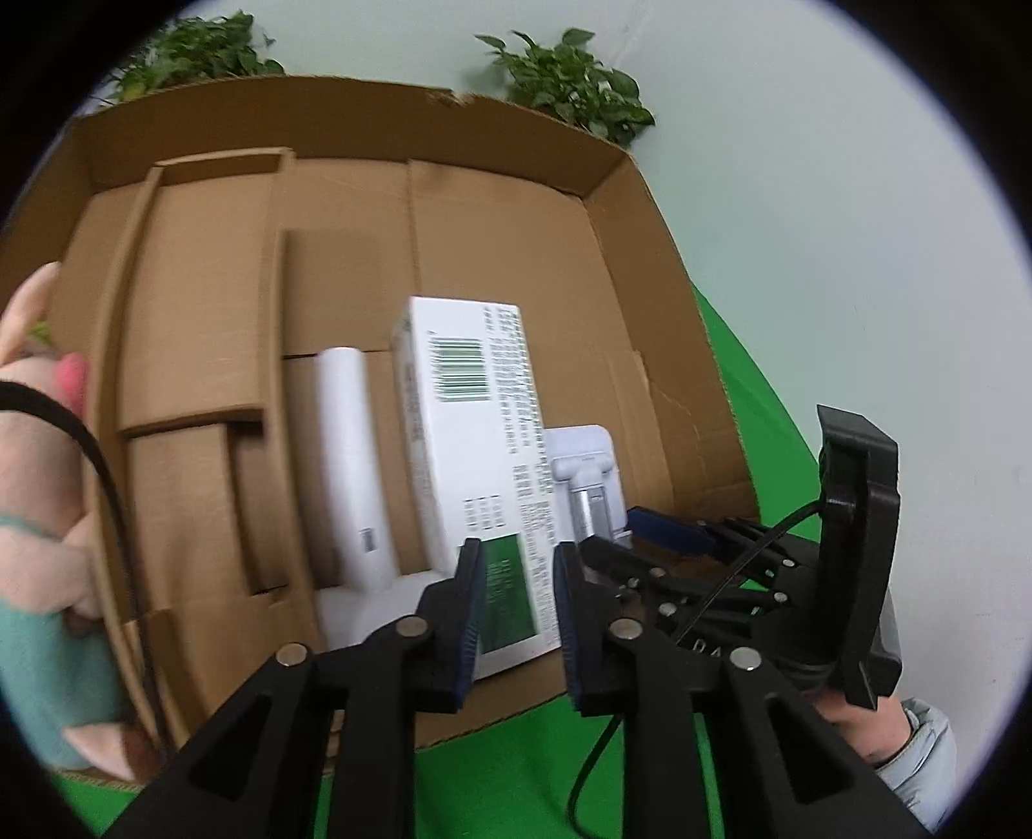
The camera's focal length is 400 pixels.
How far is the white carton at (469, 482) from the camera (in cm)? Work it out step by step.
Physical span ≈ 6.2 cm
Edge pixels: (414, 493), (550, 468)
Span in the image = √((550 − 414)² + (493 − 468)²) = 138 px
Distance = focal length × physical span / span in the image = 400 × 6.2 / 138 = 18.0 cm
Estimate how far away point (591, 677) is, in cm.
6.5
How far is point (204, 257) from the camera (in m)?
0.127
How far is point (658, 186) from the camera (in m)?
0.704
